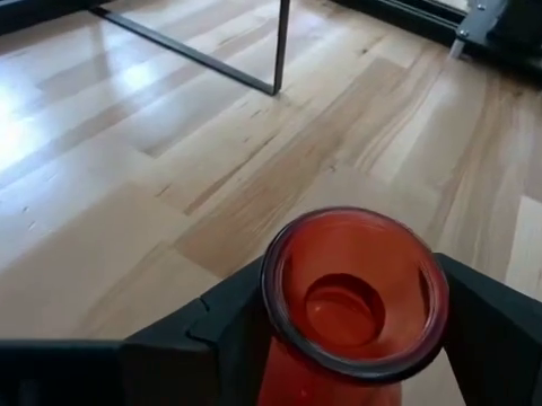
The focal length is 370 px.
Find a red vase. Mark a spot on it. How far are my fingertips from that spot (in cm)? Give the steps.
Where the fingertips would meet: at (359, 270), depth ≈ 11.0 cm
Red vase: at (353, 285), depth ≈ 10.1 cm
Ahead = object depth − fingertip depth = 10.1 − 11.0 = -0.9 cm
Right of the fingertips ≈ -0.2 cm
Down from the fingertips ≈ 0.3 cm
Total distance = √(ahead² + right² + down²) = √((-0.9)² + (-0.2)² + 0.3²) = 1.0 cm
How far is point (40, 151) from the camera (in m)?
0.217
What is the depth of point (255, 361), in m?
0.081
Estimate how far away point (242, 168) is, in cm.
23.8
